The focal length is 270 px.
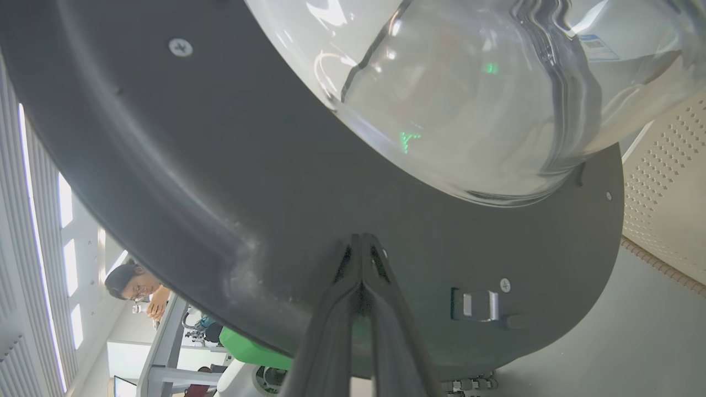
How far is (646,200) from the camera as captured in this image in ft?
1.174

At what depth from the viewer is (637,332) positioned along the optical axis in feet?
1.130

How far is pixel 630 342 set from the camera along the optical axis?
13.66 inches

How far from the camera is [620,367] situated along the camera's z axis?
1.135ft

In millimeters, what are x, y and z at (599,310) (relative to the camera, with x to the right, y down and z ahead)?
(372, 170, 390)

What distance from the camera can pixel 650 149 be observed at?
336mm

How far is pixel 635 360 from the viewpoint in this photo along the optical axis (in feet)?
1.101

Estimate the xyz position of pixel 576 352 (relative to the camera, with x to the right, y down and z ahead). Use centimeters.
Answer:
(34.0, 23.5, 39.3)

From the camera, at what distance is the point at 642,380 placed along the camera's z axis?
1.056 ft

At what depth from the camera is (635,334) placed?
1.133 feet

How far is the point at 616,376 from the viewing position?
1.129 ft
